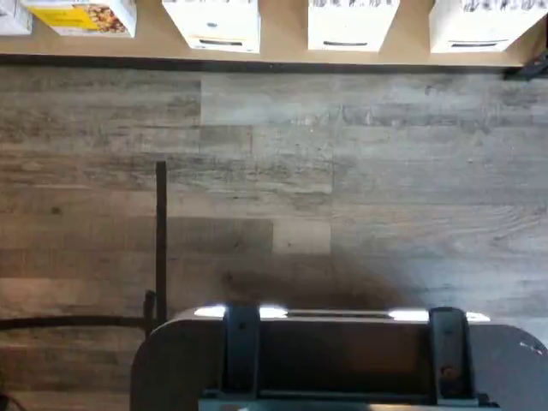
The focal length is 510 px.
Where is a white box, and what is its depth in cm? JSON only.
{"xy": [465, 26], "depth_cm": 75.6}
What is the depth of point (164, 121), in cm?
96.4
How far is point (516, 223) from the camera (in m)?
0.930
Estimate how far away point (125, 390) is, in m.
0.951
